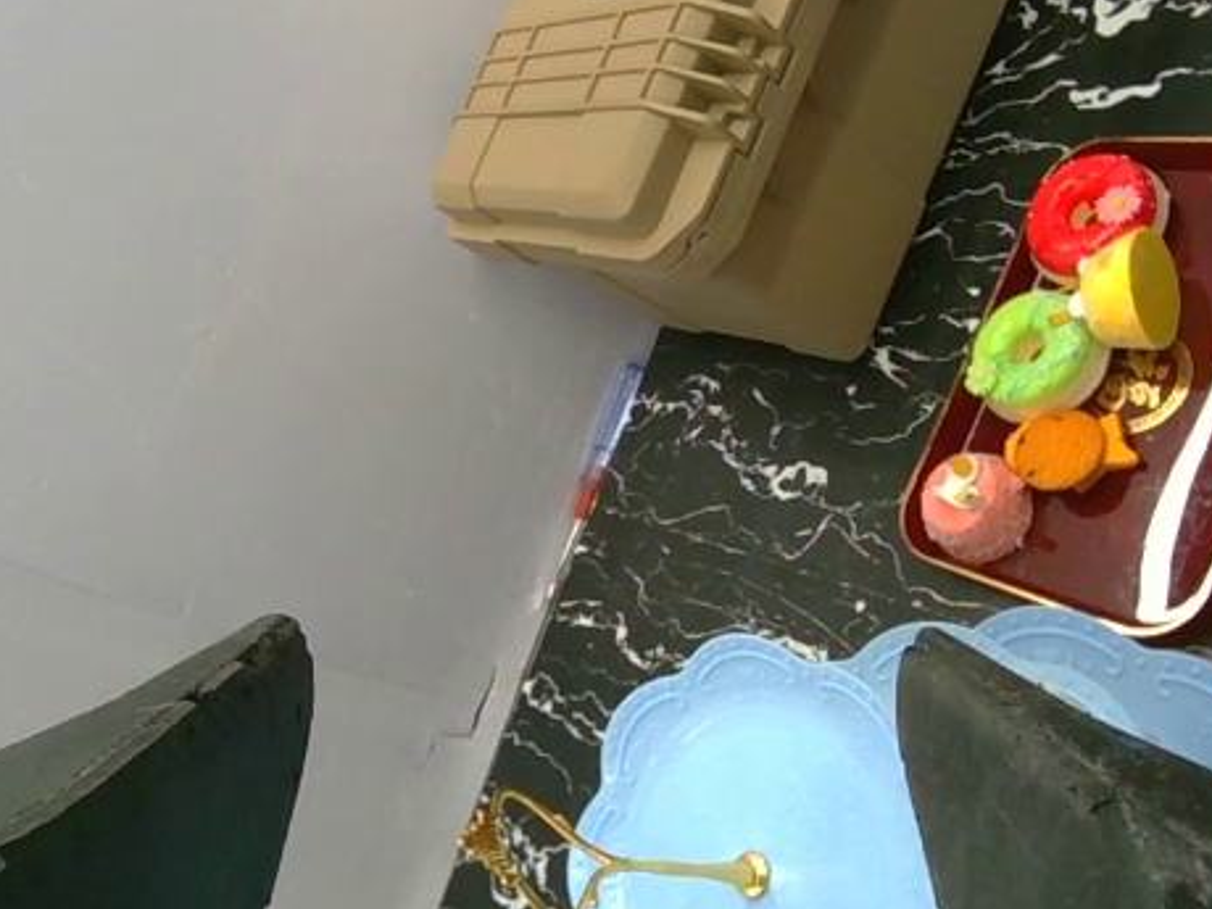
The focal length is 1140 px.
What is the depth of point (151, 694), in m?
0.11
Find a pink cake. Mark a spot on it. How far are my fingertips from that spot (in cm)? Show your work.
Where the fingertips would meet: pixel (598, 639), depth ≈ 14.9 cm
Pink cake: pixel (976, 504), depth ≈ 56.1 cm
Ahead = object depth − fingertip depth = 56.1 − 14.9 = 41.2 cm
Right of the fingertips ≈ 17.9 cm
Down from the fingertips ≈ -1.7 cm
Straight-line distance = √(ahead² + right² + down²) = √(41.2² + 17.9² + (-1.7)²) = 45.0 cm
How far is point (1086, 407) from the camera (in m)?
0.56
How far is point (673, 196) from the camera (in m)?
0.56
